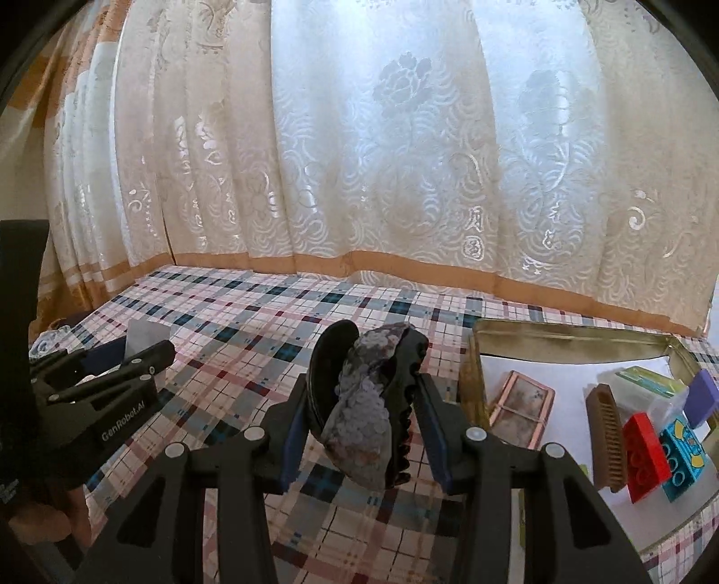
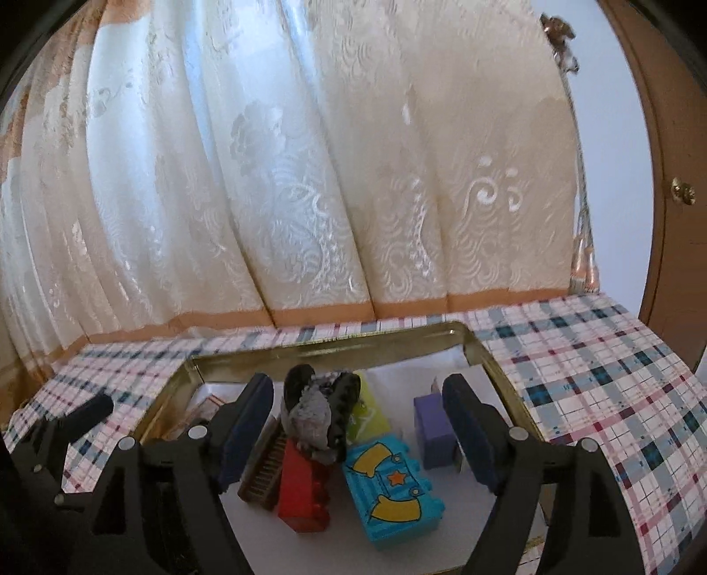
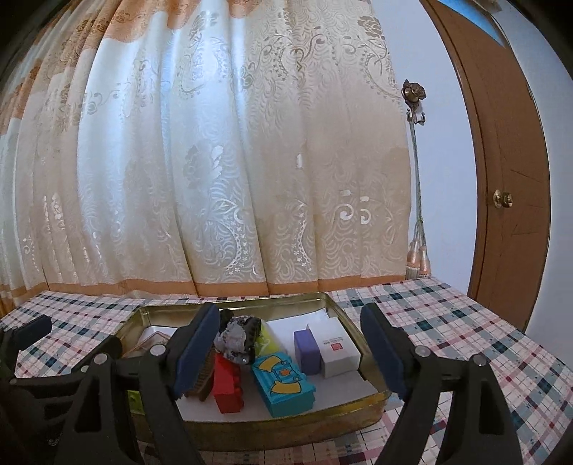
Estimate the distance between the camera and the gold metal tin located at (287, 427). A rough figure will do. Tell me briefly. 0.11 m from the camera.
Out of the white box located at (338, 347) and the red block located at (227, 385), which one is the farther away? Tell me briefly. the white box
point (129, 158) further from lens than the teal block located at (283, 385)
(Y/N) Y.
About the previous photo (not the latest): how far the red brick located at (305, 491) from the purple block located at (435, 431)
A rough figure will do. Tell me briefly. It's about 0.08 m.
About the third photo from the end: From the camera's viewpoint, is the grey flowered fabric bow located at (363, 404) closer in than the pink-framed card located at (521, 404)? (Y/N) Y.
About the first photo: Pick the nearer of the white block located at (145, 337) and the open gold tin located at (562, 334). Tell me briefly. That would be the white block.
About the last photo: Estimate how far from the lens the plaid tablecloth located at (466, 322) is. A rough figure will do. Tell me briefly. Estimated at 0.25 m.
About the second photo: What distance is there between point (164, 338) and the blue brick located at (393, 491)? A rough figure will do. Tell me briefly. 0.48 m
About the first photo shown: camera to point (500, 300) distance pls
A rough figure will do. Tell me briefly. I'd say 0.33 m.
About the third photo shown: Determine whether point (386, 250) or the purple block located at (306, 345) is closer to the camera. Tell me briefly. The purple block located at (306, 345) is in front.
